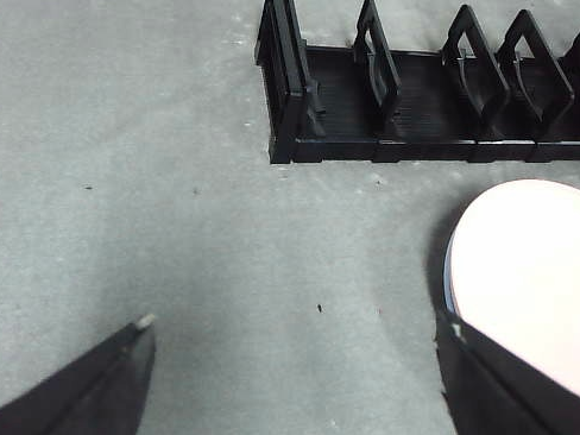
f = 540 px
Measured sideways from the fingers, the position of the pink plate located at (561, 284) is 200 mm right.
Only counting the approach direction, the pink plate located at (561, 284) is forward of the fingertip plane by 258 mm.
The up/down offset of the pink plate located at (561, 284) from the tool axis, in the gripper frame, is 133 mm down.
